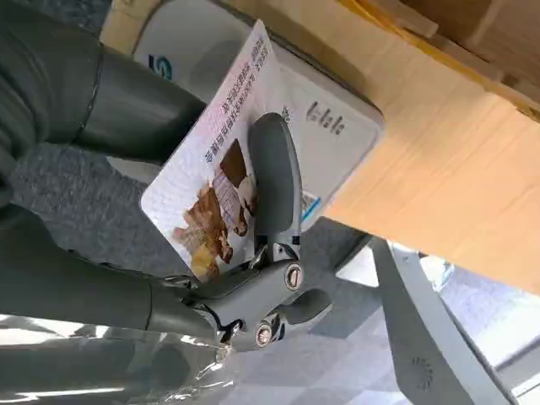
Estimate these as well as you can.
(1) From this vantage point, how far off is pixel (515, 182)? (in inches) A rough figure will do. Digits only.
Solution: 11
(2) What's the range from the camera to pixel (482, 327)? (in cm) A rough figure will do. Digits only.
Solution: 220
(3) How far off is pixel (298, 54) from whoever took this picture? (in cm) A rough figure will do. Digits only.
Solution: 17
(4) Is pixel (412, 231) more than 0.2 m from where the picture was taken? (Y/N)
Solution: Y
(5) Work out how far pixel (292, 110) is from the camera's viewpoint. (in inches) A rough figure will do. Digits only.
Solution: 7
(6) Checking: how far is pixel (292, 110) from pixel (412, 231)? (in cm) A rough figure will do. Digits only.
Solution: 17
